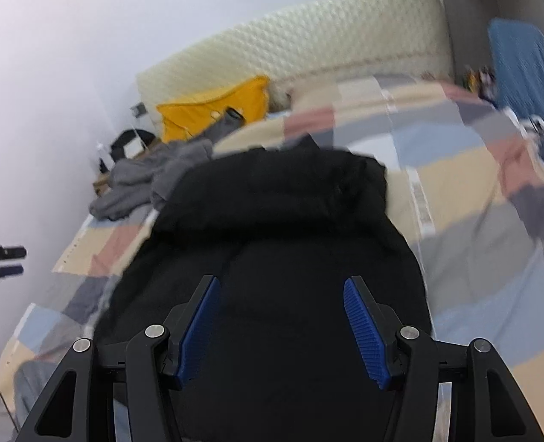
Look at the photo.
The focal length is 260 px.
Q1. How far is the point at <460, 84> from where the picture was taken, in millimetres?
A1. 964 millimetres.

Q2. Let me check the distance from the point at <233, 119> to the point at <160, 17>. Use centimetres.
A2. 89.4 centimetres.

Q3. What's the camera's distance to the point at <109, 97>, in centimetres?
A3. 146.9 centimetres.

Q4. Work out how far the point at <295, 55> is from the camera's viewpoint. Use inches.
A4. 42.6 inches.

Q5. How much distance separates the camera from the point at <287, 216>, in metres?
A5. 0.414 metres.

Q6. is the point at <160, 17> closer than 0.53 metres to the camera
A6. No.

